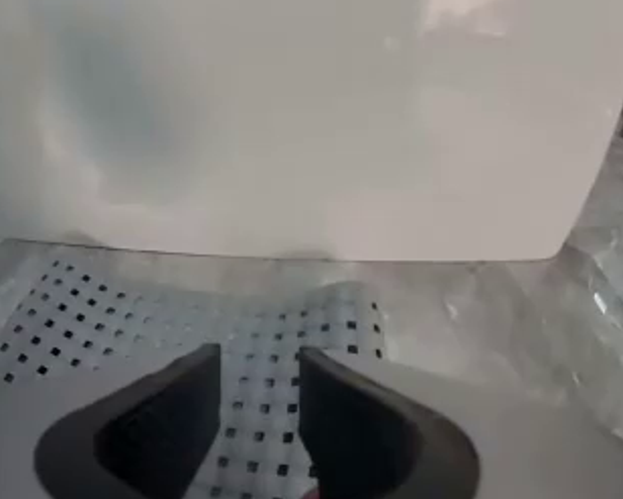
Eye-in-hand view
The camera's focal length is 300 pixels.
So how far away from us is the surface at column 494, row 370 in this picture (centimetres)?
31.6 centimetres or so.
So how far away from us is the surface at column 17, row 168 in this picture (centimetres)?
33.3 centimetres or so.
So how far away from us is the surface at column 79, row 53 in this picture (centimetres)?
23.4 centimetres or so.
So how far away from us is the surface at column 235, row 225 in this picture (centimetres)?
39.4 centimetres or so.
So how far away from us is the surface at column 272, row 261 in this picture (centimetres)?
43.0 centimetres or so.
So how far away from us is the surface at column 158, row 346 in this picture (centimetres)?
32.6 centimetres or so.
